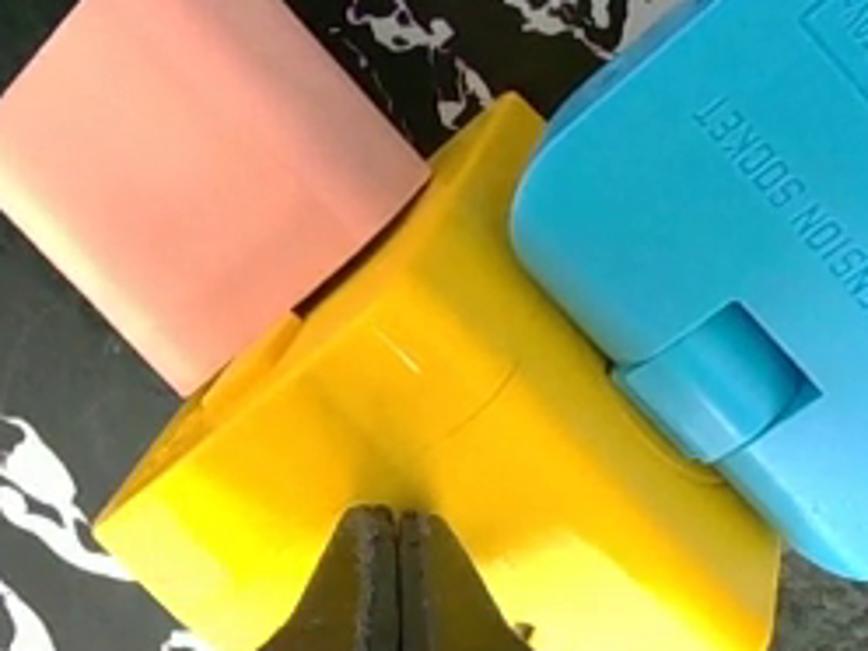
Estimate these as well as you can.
**Asked to hand over the left-hand one of the two as seen in the picture, which would you give, the socket or the pink plug?**
the pink plug

**In a swap of the pink plug and the socket, is the pink plug's trip across the image toward the right or left?**
right

**Turn the image a quarter turn anticlockwise: which of the socket or the pink plug is then nearer the right-hand edge?**
the socket

